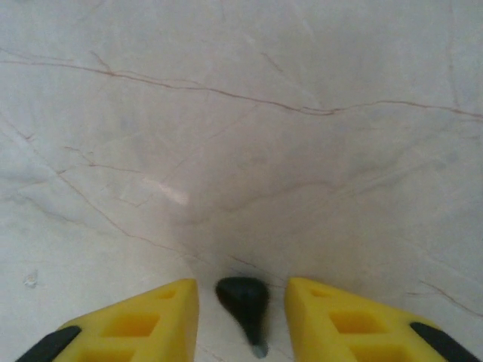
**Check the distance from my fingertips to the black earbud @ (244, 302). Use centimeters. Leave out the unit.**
0.3

